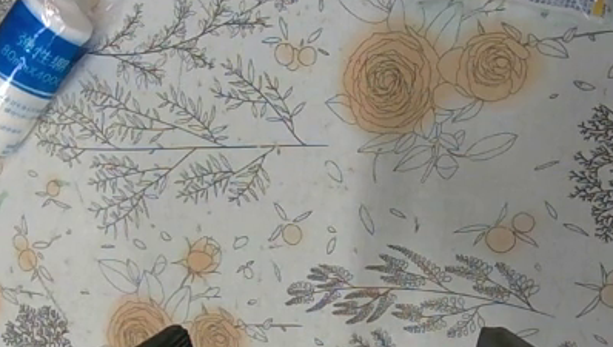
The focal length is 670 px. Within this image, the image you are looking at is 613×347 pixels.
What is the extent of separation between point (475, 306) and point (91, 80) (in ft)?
0.684

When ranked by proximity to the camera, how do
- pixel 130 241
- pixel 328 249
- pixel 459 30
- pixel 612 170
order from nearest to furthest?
pixel 612 170 → pixel 459 30 → pixel 328 249 → pixel 130 241

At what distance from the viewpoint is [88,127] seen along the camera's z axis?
1.095 feet

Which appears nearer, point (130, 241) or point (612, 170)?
point (612, 170)

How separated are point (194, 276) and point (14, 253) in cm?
10.9

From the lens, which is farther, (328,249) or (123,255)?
(123,255)

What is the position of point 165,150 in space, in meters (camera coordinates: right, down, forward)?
(-0.065, -0.010, 0.317)

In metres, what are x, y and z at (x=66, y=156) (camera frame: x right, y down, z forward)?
(-0.118, -0.007, 0.339)

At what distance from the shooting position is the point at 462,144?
0.265 m

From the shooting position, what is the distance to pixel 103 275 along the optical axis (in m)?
0.332

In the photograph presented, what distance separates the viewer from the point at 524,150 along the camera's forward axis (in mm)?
256

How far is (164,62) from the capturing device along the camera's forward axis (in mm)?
317

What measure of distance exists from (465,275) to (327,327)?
0.215 ft

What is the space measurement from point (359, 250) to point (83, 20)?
16.2cm

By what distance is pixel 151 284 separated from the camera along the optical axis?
0.321 metres

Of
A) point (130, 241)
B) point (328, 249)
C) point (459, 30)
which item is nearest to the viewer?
point (459, 30)

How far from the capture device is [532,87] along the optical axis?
255 mm

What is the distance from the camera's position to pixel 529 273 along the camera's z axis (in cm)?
25.5

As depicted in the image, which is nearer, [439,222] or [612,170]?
[612,170]

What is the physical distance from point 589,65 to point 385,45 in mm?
79

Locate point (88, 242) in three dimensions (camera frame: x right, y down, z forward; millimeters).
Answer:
(-108, 35, 335)

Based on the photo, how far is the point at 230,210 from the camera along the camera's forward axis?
305 mm

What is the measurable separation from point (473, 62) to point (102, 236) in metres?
0.194
